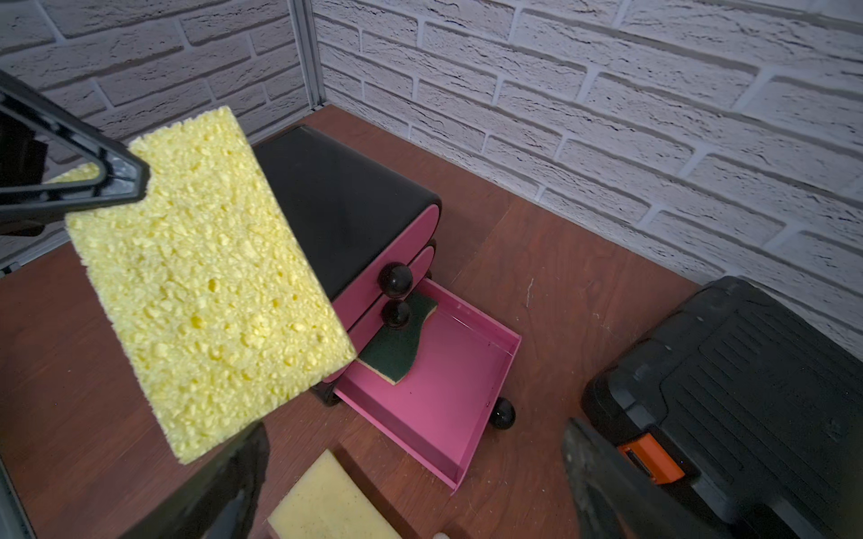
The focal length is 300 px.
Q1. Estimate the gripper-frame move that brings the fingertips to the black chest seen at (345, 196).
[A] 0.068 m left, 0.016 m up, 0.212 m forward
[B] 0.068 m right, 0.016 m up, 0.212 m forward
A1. A

